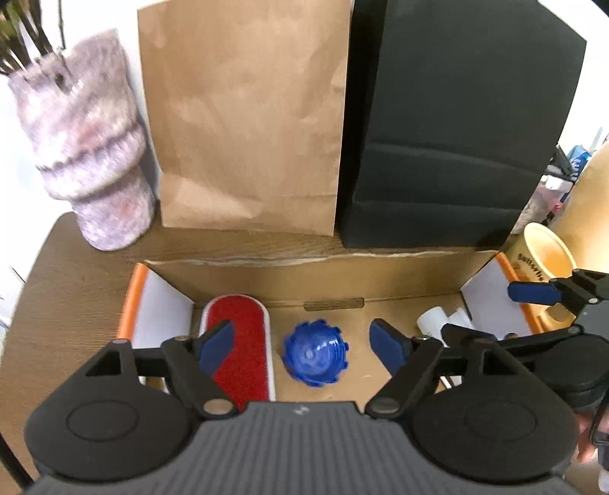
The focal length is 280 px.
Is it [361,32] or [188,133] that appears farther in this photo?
[188,133]

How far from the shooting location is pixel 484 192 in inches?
10.98

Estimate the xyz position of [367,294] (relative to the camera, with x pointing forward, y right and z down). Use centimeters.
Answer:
(26.7, 6.2, 3.9)

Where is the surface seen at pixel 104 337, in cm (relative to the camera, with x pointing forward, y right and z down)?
(22.5, -19.9, 8.4)

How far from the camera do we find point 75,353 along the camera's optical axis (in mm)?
207

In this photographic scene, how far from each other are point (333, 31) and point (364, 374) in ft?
0.987

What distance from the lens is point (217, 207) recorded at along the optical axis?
1.004ft

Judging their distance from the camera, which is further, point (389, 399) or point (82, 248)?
point (82, 248)

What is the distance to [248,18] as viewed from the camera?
178 mm

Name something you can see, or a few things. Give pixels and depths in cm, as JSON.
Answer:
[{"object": "black bag", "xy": [457, 126], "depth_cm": 21.9}, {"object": "open cardboard box", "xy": [324, 267], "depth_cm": 22.9}, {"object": "blue toothed cap", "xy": [316, 354], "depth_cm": 21.7}, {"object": "mottled pink-grey vase", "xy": [88, 152], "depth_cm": 19.2}, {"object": "brown paper bag", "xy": [244, 114], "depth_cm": 23.9}, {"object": "red-faced lint brush", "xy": [244, 343], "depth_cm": 19.9}]

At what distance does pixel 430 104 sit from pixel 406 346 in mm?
207

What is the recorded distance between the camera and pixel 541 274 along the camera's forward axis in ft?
0.741

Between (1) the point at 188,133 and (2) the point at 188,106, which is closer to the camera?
(2) the point at 188,106

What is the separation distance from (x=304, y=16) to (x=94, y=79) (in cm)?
18.8

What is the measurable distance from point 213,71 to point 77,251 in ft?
0.923

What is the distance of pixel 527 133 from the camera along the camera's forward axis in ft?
0.709

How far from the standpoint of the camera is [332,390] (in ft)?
0.711

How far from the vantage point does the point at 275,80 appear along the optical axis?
0.218 metres
